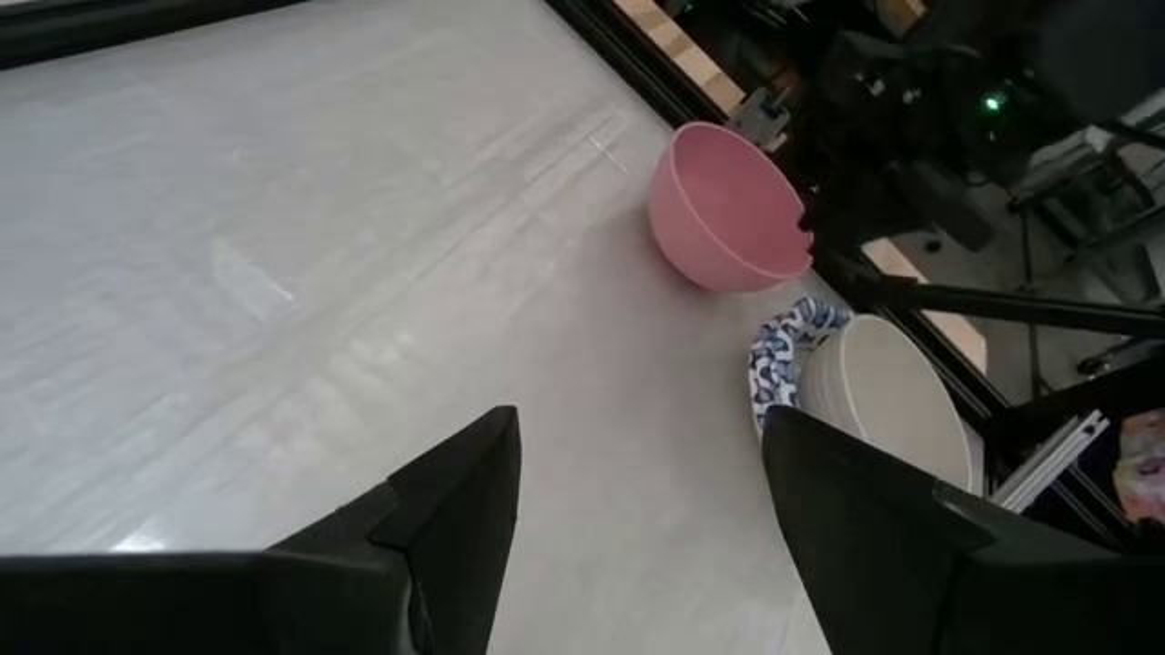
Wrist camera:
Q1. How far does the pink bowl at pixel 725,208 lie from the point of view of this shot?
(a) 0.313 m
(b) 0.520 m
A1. b

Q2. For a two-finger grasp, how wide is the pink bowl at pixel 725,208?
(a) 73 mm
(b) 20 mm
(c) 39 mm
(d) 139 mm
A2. d

